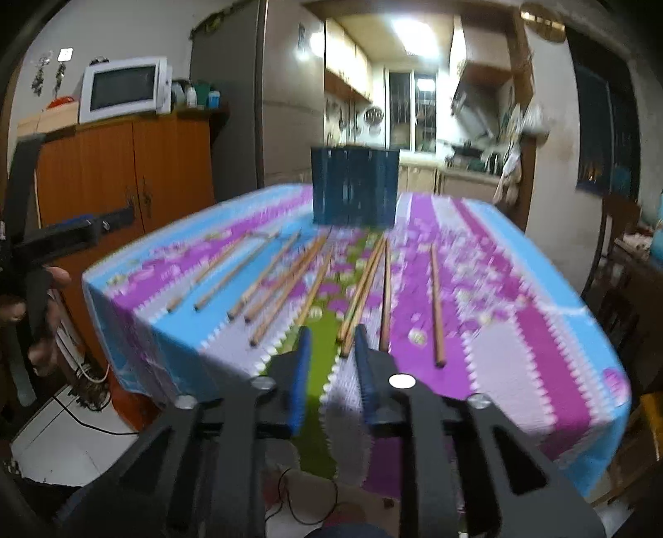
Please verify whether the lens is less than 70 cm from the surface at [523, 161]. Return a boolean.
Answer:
False
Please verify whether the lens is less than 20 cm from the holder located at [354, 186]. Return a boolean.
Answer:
False
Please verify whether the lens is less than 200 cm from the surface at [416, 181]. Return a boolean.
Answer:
False
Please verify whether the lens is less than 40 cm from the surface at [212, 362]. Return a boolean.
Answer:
True
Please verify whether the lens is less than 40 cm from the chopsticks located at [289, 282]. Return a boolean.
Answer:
True
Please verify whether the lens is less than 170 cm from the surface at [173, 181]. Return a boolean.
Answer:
True
